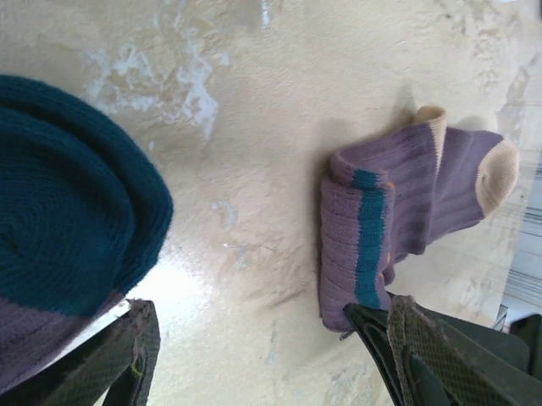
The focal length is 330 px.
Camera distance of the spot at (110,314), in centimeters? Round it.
11 centimeters.
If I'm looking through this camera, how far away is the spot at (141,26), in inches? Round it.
4 inches.
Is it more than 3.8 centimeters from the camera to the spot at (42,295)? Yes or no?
Yes.
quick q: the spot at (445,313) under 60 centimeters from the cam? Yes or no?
Yes.
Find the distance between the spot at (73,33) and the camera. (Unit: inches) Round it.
3 inches.
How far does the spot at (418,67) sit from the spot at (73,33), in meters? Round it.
0.19 meters.
